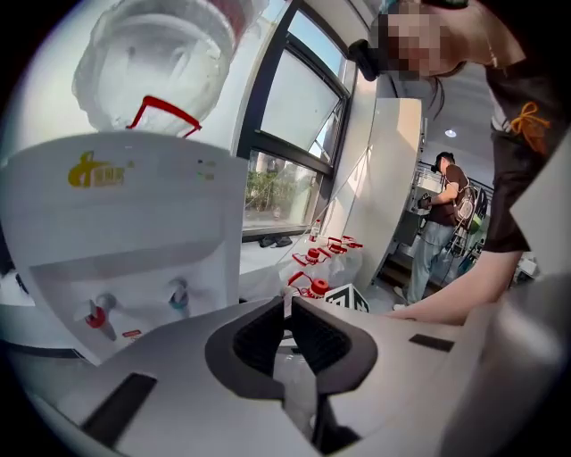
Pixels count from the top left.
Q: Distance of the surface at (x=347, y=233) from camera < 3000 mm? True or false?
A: True
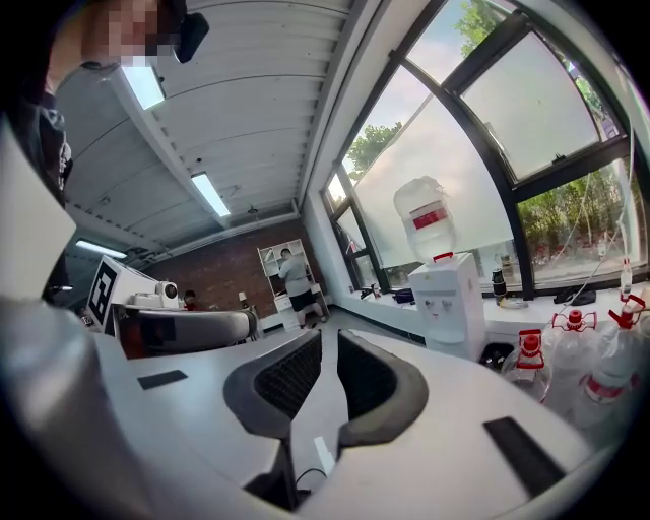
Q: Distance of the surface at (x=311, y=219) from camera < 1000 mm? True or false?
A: False
